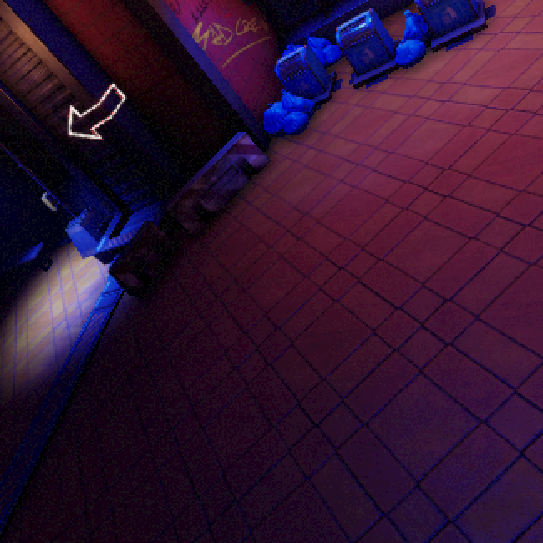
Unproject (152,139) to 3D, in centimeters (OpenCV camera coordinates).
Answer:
(-297, -330, 1270)

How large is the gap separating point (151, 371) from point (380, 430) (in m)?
4.50

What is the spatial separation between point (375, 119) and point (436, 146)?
1.97 m

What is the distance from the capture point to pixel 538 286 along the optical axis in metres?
6.56

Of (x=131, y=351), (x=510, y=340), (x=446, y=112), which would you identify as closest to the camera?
(x=510, y=340)

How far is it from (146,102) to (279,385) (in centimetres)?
791

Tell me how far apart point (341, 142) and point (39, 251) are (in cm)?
1000

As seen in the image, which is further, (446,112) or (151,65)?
(151,65)

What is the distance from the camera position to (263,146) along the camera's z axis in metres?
12.5

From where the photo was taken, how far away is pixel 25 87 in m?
11.7

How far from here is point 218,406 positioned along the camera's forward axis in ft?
26.6

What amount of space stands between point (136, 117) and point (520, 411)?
32.7ft

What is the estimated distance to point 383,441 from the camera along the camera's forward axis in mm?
6389

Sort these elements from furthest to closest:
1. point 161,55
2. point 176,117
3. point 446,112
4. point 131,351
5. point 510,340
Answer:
point 176,117
point 161,55
point 131,351
point 446,112
point 510,340

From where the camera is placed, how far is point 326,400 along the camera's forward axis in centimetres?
714

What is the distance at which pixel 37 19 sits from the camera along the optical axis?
34.1 ft

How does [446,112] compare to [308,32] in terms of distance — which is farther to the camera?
[308,32]

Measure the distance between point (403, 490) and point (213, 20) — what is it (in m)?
10.6

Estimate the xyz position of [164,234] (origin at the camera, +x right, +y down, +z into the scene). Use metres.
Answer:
(-2.43, -0.85, 11.73)

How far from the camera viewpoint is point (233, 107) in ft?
38.6

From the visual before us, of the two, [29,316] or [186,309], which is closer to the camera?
[186,309]

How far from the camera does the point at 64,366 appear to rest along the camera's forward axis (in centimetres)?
1130

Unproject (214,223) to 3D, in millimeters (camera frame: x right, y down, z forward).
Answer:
(-1309, -1109, 11761)
